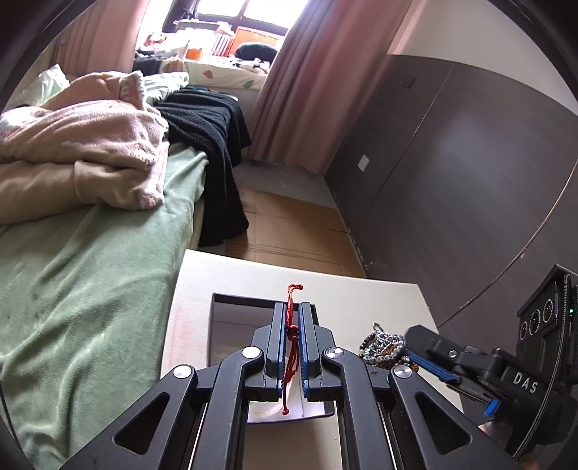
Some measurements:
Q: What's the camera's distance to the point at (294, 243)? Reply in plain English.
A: 106.3 centimetres from the camera.
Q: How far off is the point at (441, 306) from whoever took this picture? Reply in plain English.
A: 63.7 centimetres.
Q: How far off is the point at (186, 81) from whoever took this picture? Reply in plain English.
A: Approximately 90.8 centimetres.
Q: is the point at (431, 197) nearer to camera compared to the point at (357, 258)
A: yep
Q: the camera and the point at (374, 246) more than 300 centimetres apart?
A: nope
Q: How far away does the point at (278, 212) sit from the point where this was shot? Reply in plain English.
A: It's 119.1 centimetres away.
